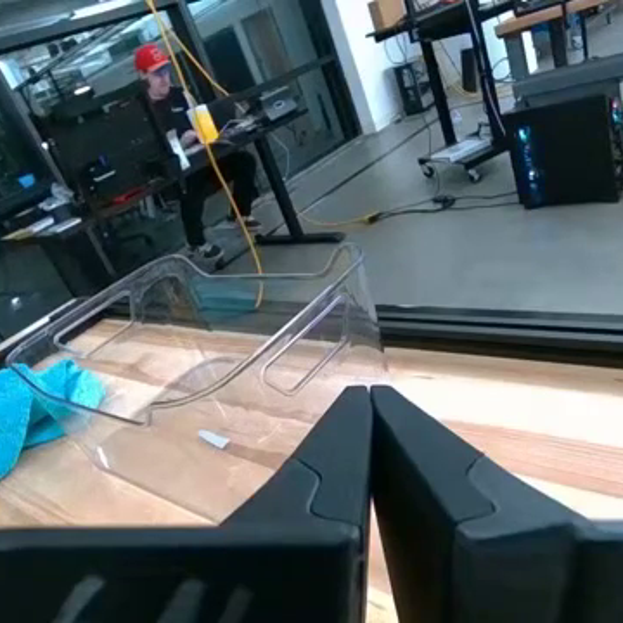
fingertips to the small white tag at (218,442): 32.1 cm
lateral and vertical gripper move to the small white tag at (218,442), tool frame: left: 8.5 cm, then down: 17.6 cm
